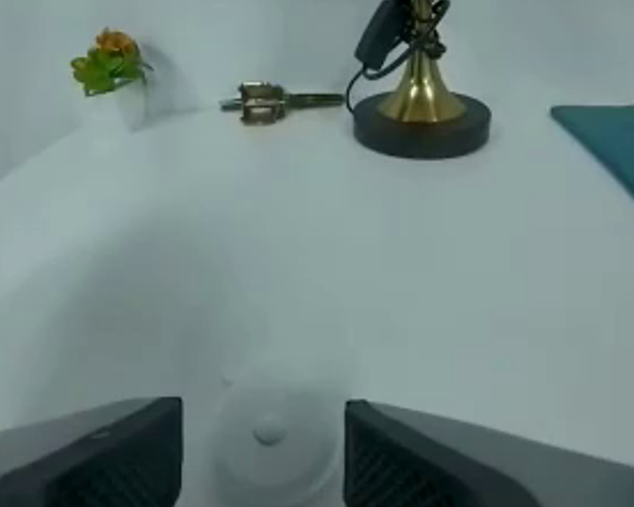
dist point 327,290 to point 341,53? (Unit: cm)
33.4 centimeters.

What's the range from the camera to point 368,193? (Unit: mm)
263 millimeters.

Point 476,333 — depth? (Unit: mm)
164 millimeters.

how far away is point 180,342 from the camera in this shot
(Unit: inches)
6.9 inches.

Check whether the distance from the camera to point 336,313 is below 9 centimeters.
No.

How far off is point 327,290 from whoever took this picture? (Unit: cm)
19.6 centimeters.

